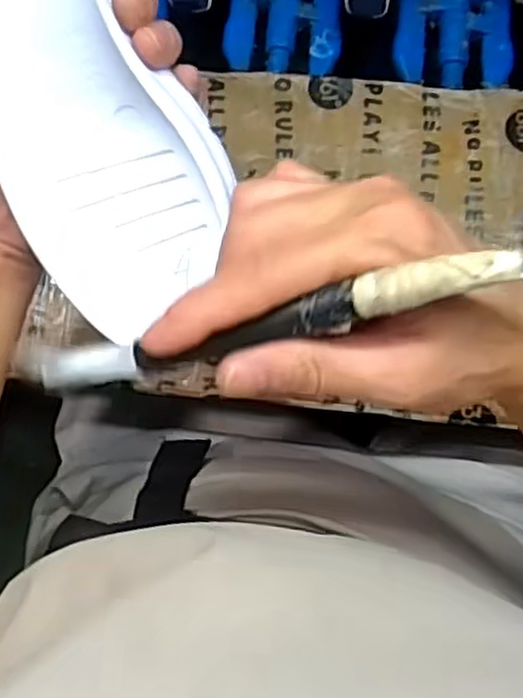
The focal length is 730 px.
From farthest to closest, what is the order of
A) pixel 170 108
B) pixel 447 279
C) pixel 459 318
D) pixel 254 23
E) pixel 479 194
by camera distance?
pixel 254 23 > pixel 479 194 > pixel 170 108 > pixel 459 318 > pixel 447 279

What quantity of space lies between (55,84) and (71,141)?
0.024 metres

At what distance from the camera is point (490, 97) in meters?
0.539

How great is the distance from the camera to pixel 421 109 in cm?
53.7

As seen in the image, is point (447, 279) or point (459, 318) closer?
point (447, 279)

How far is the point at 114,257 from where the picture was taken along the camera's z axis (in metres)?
0.333

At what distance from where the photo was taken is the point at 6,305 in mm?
356

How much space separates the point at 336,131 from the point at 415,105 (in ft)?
0.207

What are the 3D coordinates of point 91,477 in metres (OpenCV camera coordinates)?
(-0.131, 0.098, 0.562)

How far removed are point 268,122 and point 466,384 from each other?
34.0cm

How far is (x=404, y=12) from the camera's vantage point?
0.586 m

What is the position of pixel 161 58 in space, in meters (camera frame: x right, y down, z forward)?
(-0.042, -0.121, 0.295)

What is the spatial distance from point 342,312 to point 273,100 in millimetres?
353

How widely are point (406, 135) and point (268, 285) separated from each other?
1.139 ft

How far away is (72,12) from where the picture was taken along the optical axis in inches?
11.40

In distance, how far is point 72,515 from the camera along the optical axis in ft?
1.807

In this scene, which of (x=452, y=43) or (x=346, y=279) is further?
(x=452, y=43)

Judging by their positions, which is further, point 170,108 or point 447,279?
point 170,108

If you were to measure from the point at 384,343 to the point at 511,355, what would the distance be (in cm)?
4.9

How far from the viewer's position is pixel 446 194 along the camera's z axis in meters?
0.527

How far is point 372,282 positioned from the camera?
22.3 centimetres

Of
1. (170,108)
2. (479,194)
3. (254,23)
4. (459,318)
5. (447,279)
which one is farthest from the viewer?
(254,23)

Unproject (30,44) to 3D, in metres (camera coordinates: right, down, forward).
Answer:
(-0.097, -0.127, 0.294)
